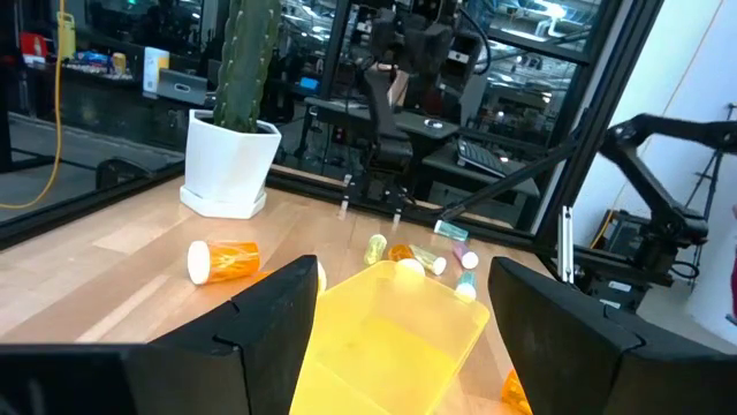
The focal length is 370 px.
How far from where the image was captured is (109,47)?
92.91 inches

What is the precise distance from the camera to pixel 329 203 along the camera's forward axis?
761mm

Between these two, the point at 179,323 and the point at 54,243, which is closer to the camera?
the point at 179,323

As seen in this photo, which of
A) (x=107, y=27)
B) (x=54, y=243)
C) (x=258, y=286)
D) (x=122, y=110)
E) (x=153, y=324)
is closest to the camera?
(x=258, y=286)

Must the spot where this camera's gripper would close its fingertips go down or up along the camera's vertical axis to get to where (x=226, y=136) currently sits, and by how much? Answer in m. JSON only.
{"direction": "up", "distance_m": 0.124}

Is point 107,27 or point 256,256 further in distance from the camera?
point 107,27

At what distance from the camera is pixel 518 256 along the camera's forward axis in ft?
2.428

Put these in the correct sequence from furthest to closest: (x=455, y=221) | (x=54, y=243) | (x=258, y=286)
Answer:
(x=455, y=221), (x=54, y=243), (x=258, y=286)

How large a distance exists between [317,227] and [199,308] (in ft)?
0.926

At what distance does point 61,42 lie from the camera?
2.171 metres

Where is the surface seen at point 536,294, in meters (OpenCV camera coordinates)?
(0.035, 0.018, 0.080)

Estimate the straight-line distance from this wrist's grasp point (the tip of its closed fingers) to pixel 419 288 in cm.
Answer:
30.6

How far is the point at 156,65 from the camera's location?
6.464ft

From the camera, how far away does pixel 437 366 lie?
14.81 inches

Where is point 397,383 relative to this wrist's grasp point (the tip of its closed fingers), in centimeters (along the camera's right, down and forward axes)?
(1.4, 13.8, 23.2)

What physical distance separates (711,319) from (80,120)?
5557mm

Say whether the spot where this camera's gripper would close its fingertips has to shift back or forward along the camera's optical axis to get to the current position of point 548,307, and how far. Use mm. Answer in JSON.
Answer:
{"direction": "back", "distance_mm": 34}

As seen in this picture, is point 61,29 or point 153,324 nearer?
point 153,324

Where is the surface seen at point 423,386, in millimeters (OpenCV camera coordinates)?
(48, 162, 344)

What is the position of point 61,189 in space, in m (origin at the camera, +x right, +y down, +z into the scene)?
(-2.039, -0.146, 2.422)

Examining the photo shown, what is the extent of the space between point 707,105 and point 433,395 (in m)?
3.465

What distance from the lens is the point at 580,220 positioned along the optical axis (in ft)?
11.043

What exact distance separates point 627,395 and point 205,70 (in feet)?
8.176

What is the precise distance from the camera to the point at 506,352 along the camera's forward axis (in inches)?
16.85

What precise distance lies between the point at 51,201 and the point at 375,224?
2499 millimetres

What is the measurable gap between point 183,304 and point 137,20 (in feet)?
11.701

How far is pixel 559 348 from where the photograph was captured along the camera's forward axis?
0.072m
